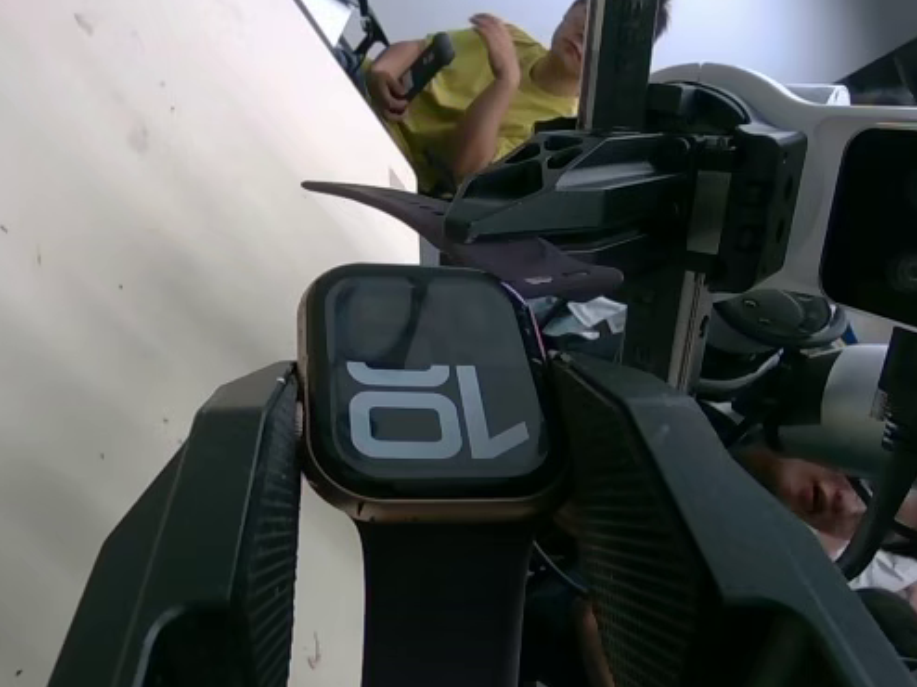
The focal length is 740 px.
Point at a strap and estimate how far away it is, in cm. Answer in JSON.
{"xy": [435, 661], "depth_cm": 9.3}
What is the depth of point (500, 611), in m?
0.093
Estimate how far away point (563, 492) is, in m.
0.090
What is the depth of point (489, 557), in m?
0.093
